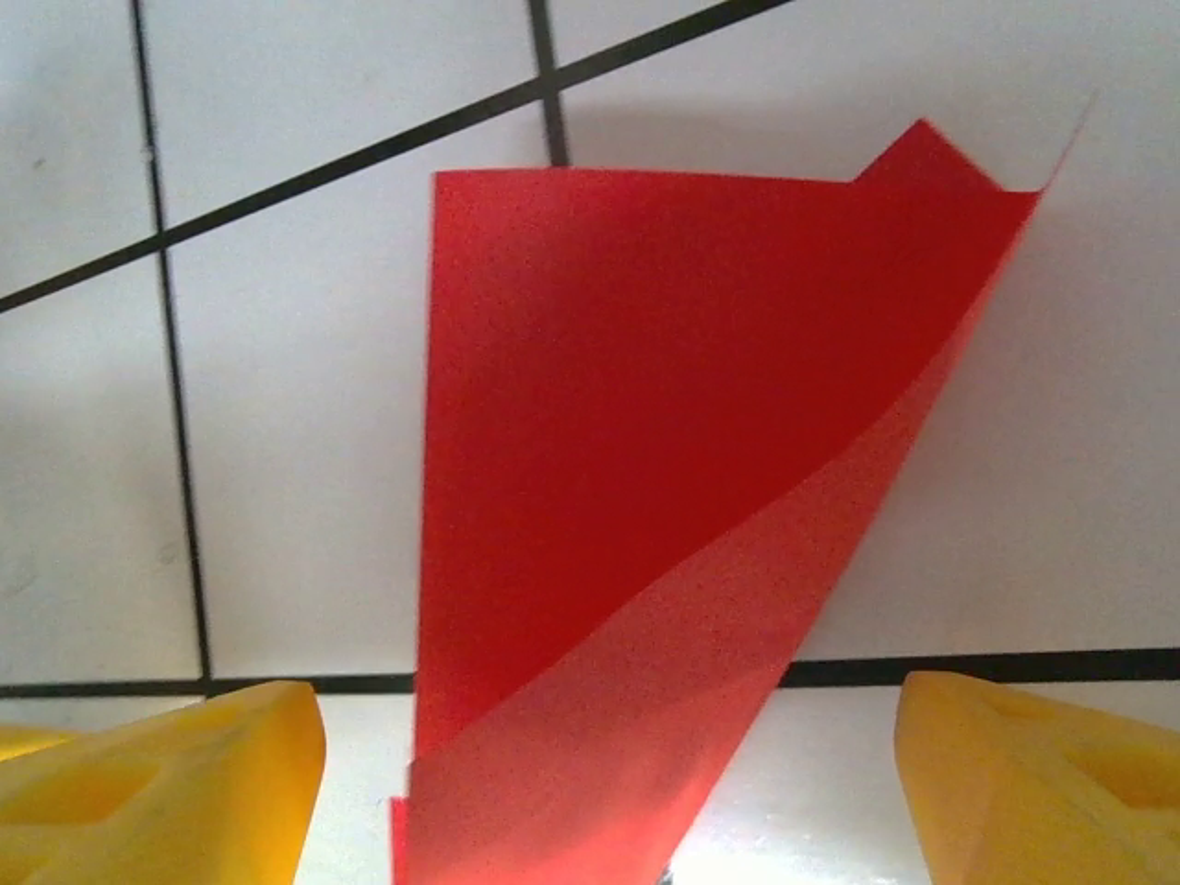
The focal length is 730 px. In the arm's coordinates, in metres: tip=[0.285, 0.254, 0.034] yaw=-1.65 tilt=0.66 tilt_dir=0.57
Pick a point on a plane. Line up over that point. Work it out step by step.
Plane: at (627, 424)
Where the gripper would land: (664, 677)
Gap right in the image ≈ -0.004 m
Gap up in the image ≈ 0.040 m
Image right, in the arm's axes = (cos(yaw), sin(yaw)) = (cos(-1.65), sin(-1.65)) = (-0.079, -0.997)
Image up, in the arm's axes = (-sin(yaw), cos(yaw)) = (0.997, -0.079)
Move = gap right × image right + gap up × image up = -0.004 × (-0.079, -0.997) + 0.040 × (0.997, -0.079) = (0.040, 0.001) m
Target = tip + move = (0.285, 0.254) + (0.040, 0.001) = (0.325, 0.255) m
Distance to move = √(0.040² + 0.001²) = 0.040 m
Already lined up (within 0.02 m)? 0.040 ≥ 0.02, so no
